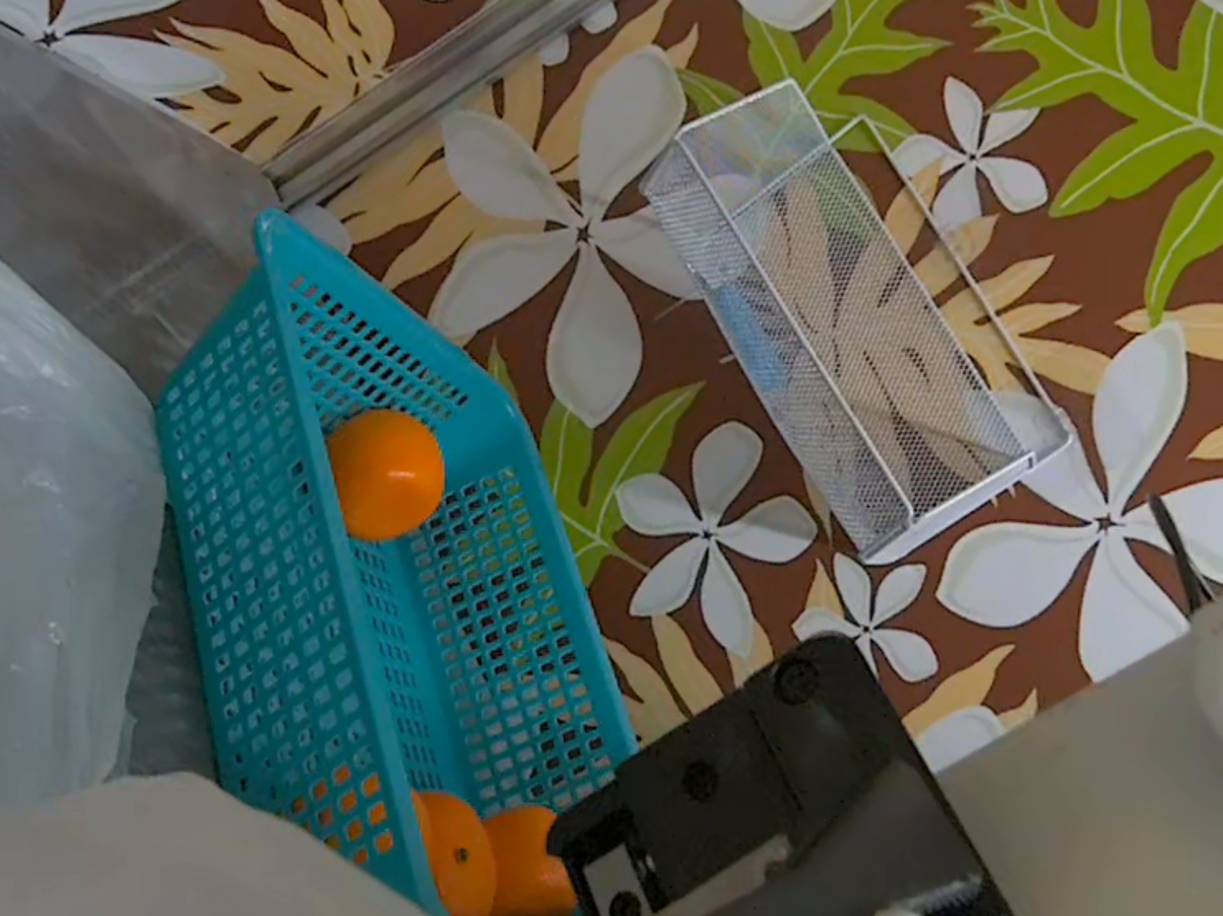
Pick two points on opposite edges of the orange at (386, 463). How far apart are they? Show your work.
Physical span ≈ 7.0 cm
Opposite edges: (374, 411), (404, 534)
Apparent span = √((404 - 374)² + (534 - 411)²) = 127 px
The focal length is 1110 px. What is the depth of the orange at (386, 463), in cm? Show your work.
Depth = focal length × physical span / apparent span = 1110 × 7.0 / 127 = 61.2 cm
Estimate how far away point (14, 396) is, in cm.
44.8
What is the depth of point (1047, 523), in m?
0.732
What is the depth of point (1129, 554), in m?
0.718
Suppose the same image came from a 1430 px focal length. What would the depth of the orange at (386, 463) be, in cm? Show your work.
Depth = focal length × physical span / apparent span = 1430 × 7.0 / 127 = 78.8 cm
